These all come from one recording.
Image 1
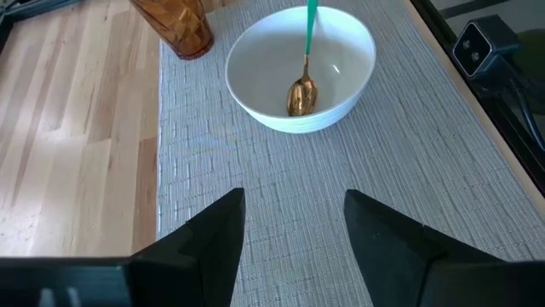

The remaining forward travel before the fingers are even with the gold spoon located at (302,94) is 22 cm.
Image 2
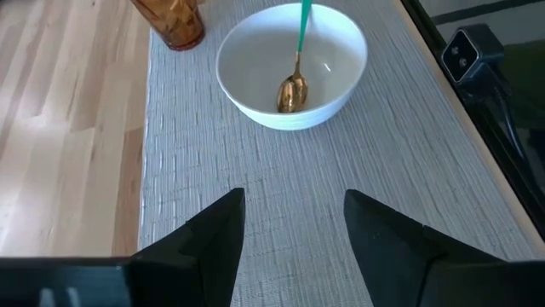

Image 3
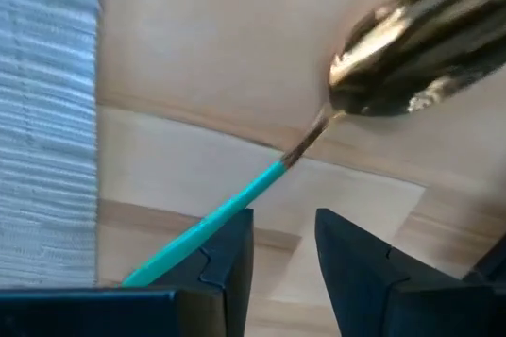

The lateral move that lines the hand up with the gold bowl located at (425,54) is 3 cm right.
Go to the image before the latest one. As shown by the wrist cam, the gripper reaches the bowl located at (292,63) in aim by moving up.
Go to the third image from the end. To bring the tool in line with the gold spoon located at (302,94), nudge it right.
